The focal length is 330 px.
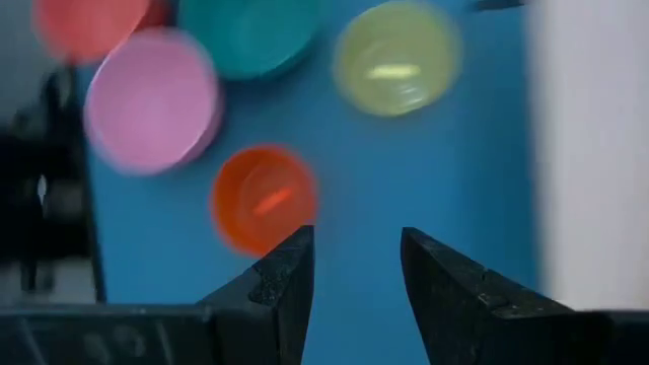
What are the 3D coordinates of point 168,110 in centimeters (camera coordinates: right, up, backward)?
(-19.4, 9.2, -40.7)

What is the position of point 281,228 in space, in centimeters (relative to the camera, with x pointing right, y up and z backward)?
(-5.3, -5.5, -40.0)

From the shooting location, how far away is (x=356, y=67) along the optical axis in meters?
0.400

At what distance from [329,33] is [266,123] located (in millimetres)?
137

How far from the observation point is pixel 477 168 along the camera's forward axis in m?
0.375

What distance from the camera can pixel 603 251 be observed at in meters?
0.349

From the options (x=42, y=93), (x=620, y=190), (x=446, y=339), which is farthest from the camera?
(x=42, y=93)

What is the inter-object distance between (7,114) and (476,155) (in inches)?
25.69

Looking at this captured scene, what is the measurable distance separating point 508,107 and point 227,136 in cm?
34.0

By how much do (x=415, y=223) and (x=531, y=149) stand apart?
0.155m

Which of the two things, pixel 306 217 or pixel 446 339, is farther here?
pixel 306 217

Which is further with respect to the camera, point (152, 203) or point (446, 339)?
point (152, 203)

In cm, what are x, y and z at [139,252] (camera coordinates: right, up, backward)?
(-24.7, -9.2, -43.4)

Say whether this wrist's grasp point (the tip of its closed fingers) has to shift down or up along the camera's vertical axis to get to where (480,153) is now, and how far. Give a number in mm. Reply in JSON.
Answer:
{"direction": "up", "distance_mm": 53}

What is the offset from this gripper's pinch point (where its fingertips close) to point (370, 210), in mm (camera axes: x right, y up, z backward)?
(44, -13, -281)

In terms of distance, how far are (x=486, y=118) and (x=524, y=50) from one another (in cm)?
9.0

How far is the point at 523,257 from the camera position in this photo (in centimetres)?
36.2

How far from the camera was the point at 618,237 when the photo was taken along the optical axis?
347 millimetres

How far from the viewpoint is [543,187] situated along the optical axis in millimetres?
364

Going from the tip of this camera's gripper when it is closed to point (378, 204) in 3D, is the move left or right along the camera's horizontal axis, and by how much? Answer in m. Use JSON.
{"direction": "right", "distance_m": 0.053}

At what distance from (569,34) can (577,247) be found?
9.37 inches

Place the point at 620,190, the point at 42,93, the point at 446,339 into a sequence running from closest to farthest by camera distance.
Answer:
the point at 446,339 < the point at 620,190 < the point at 42,93

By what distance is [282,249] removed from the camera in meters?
0.086

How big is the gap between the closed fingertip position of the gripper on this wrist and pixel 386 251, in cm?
29.0

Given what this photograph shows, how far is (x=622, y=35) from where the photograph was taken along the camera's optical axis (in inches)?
14.09

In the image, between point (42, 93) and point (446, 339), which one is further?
point (42, 93)

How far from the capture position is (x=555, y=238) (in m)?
0.358
